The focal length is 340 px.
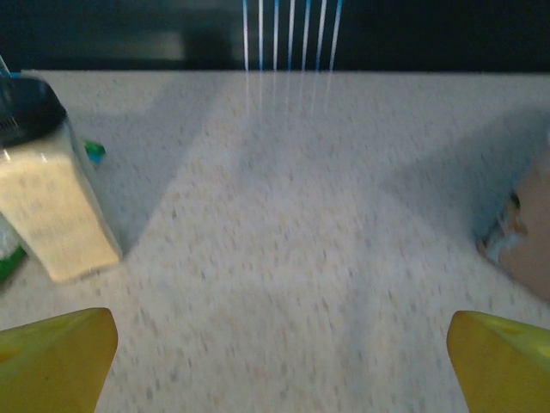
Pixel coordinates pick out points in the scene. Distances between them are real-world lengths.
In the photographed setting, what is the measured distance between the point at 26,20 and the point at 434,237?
19.37 inches

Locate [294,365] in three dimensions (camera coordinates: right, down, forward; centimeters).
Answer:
(1.0, 8.0, 16.7)

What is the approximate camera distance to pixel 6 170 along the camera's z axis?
0.140m

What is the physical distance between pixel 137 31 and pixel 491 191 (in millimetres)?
416

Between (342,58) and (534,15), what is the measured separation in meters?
0.237

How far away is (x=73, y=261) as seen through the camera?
187mm

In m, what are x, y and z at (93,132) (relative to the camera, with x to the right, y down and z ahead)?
(-0.171, -0.069, 0.313)

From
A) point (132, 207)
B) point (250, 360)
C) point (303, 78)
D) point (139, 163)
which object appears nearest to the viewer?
point (250, 360)

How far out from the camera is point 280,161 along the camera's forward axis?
0.940 feet

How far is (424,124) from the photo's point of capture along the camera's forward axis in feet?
1.108

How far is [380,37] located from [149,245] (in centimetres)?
37.8

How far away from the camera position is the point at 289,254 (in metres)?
0.217

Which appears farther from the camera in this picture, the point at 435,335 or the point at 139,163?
the point at 139,163

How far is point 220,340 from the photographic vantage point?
175 millimetres

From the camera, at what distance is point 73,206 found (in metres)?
0.165

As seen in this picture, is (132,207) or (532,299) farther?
(132,207)

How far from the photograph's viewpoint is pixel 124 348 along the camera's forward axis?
0.560 feet

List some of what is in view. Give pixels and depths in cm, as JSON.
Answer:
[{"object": "dark-capped bottle", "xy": [51, 202], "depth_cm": 15.8}]
